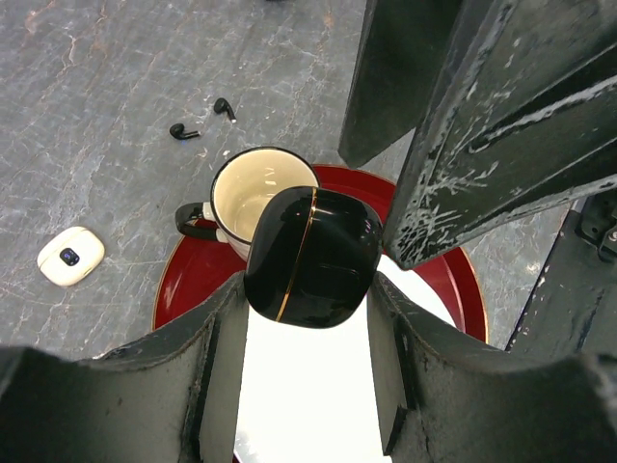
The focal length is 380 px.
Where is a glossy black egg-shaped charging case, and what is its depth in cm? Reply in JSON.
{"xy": [315, 248], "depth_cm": 12.3}
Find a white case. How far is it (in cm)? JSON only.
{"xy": [78, 238], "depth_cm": 34.7}
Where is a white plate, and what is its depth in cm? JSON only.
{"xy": [307, 410], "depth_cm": 32.0}
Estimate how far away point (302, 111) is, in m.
0.437
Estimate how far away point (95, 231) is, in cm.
37.4
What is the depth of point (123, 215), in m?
0.381
